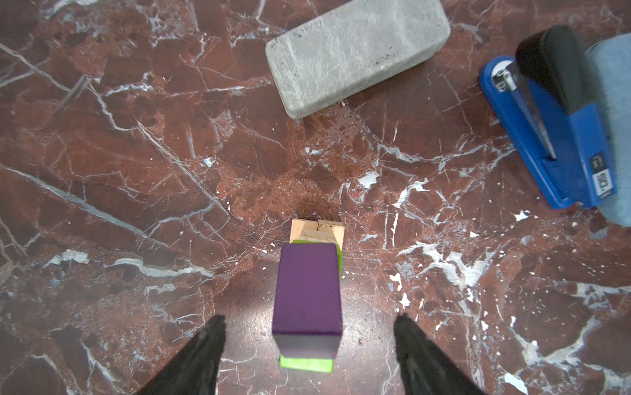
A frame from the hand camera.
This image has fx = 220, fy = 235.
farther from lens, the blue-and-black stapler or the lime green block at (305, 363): the blue-and-black stapler
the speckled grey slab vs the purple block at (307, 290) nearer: the purple block
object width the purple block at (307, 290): 2.9 centimetres
